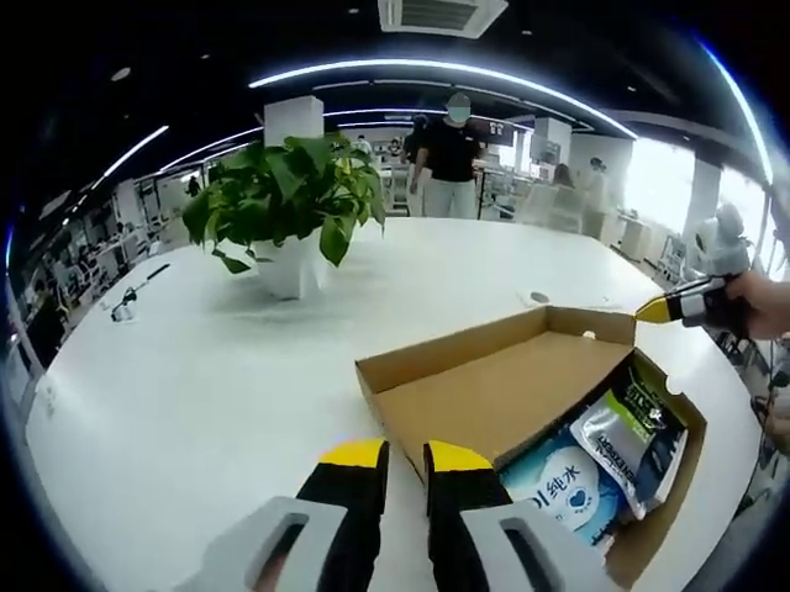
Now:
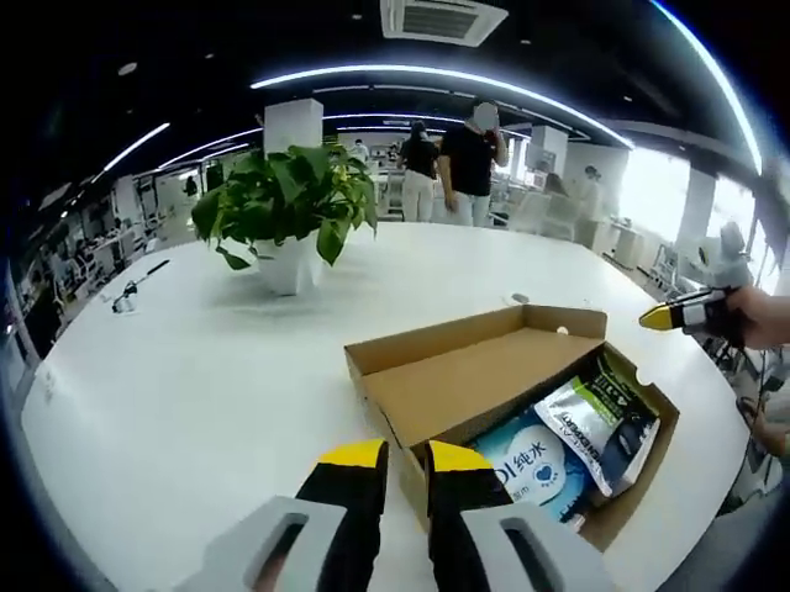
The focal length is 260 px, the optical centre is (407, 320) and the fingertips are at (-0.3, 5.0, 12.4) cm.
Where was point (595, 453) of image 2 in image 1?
[629, 473]
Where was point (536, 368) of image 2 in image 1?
[566, 380]
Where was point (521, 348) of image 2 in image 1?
[544, 355]
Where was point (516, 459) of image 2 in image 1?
[549, 485]
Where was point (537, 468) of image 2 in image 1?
[571, 493]
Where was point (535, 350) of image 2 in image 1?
[560, 358]
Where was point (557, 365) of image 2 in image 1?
[592, 379]
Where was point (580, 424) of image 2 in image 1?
[615, 443]
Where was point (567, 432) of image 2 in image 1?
[602, 453]
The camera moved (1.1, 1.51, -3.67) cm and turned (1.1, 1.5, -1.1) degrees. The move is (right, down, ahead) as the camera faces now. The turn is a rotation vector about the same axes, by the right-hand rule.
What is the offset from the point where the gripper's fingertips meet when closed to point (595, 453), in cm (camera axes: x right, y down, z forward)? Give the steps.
In image 1: (629, 473)
Lens distortion: too large to triangulate
Estimated depth ≈ 16.6 cm
Right of the camera ≈ 17.0 cm
Down from the camera ≈ 12.0 cm
From the fingertips = (right, down, depth) - fingertips = (17.0, 12.0, 16.6) - (-0.3, 5.0, 12.4) = (17.3, 7.0, 4.2) cm
Between the fingers? no
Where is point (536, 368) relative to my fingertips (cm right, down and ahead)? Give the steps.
In image 1: (566, 380)
Lens distortion: too large to triangulate
Estimated depth ≈ 25.1 cm
Right of the camera ≈ 13.8 cm
Down from the camera ≈ 5.1 cm
From the fingertips = (right, down, depth) - fingertips = (13.8, 5.1, 25.1) - (-0.3, 5.0, 12.4) = (14.1, 0.1, 12.7) cm
Between the fingers? no
